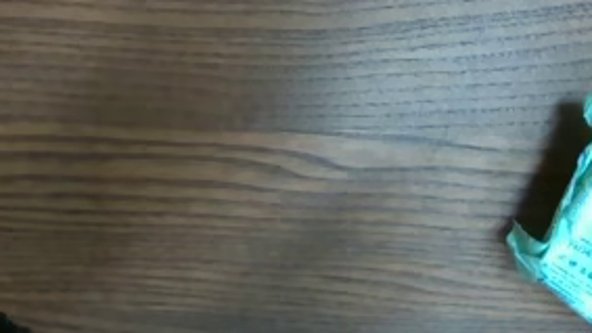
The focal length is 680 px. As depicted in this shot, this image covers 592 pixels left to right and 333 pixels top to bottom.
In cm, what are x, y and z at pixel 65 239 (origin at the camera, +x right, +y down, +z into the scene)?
(-8.9, 2.8, 27.5)

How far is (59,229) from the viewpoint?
27.5 cm

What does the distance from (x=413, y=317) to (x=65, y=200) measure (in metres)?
0.144

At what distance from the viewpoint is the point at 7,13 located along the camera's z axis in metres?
0.269

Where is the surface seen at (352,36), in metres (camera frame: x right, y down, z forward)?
(0.023, -0.051, 0.264)

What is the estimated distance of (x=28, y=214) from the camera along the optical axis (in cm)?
27.5

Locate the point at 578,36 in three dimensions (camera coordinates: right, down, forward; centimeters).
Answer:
(11.3, -5.2, 26.1)

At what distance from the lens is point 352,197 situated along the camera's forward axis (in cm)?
27.0

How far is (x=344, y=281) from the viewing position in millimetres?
273

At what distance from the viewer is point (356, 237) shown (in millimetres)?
271

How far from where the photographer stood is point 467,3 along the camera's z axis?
0.262 m

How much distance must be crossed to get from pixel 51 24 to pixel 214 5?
0.064 metres

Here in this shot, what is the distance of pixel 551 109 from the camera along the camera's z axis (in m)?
0.264

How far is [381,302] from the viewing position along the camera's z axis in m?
0.273

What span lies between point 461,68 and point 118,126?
0.448ft

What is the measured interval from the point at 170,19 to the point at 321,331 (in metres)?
0.136

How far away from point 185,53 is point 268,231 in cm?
7.7
